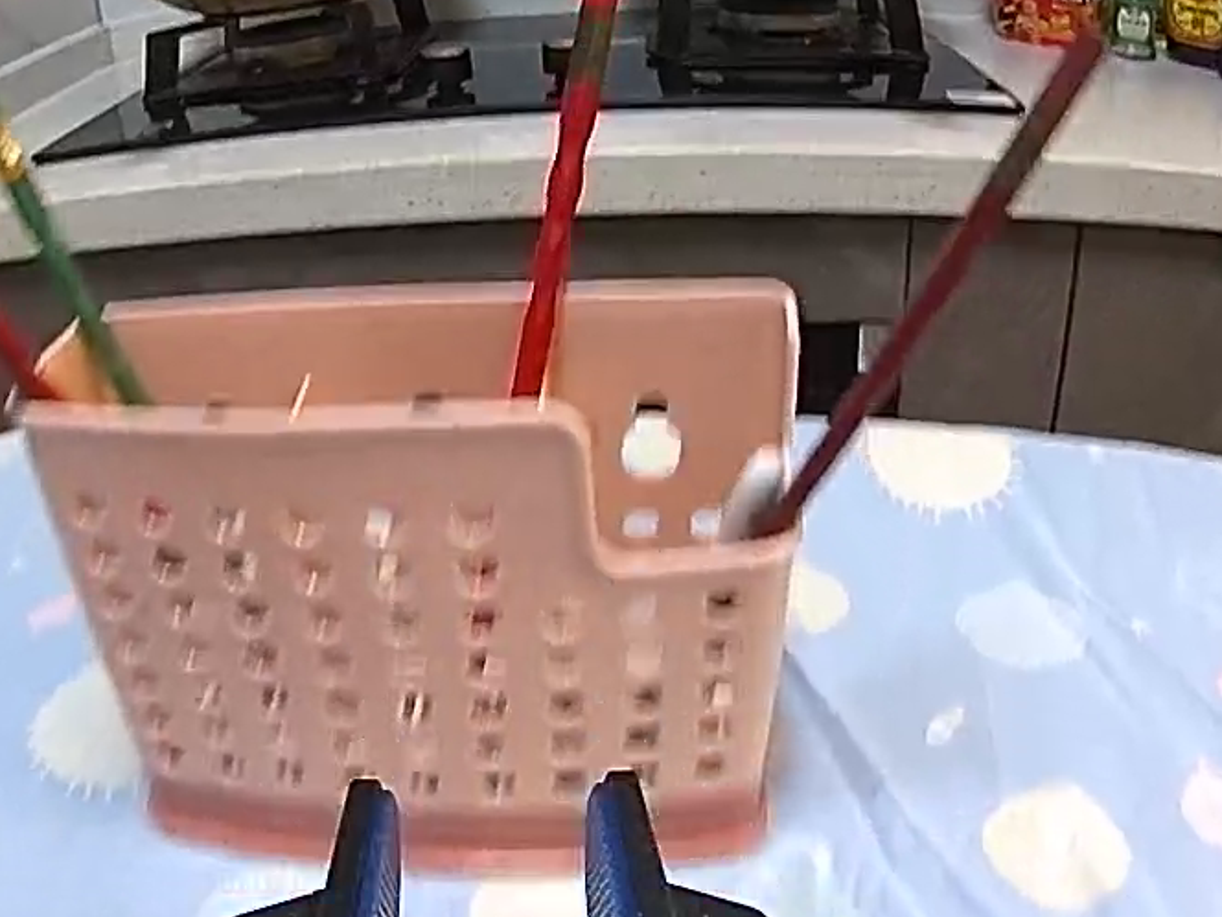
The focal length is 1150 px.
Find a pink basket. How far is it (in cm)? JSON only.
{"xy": [334, 557], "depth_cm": 25.8}
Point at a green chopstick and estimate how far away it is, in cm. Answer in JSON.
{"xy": [6, 159], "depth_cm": 27.0}
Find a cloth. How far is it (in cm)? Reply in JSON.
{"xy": [1130, 781], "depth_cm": 30.9}
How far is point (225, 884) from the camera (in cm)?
31.5
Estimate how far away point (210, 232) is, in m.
0.736
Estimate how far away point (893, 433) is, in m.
0.457
